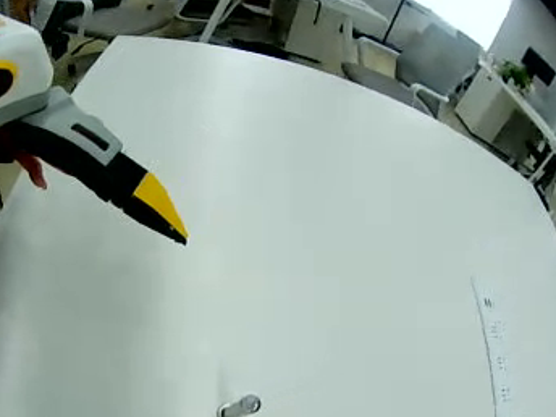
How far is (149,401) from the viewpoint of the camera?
19.9cm

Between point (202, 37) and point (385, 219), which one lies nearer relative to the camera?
point (385, 219)

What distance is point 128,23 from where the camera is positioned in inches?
59.29

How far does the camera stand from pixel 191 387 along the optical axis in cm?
21.7

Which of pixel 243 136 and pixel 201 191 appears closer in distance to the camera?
pixel 201 191

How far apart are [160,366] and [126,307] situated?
55mm

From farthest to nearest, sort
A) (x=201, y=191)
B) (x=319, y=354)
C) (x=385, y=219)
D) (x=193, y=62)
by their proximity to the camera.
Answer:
1. (x=193, y=62)
2. (x=385, y=219)
3. (x=201, y=191)
4. (x=319, y=354)

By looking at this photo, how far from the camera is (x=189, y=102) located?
0.452 meters

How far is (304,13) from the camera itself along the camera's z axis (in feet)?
7.408

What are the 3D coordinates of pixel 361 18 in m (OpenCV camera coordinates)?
(1.146, -2.357, 3.658)

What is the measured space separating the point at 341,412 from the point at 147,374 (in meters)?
0.163

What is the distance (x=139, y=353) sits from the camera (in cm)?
21.9

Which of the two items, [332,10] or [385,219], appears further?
[332,10]

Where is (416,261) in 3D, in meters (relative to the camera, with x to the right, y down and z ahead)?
(0.173, 0.055, 0.395)

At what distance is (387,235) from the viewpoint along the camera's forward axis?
1.324ft

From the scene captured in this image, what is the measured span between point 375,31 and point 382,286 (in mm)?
4376

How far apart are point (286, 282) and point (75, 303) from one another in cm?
18.6

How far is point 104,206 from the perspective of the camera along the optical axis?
0.965 ft

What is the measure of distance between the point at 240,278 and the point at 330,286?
91 mm

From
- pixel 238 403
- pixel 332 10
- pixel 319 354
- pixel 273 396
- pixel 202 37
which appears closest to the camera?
pixel 238 403

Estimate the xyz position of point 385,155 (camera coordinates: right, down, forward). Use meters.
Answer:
(0.175, -0.089, 0.529)

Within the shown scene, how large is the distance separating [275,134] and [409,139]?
0.985ft

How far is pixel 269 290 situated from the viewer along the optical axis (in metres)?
0.295
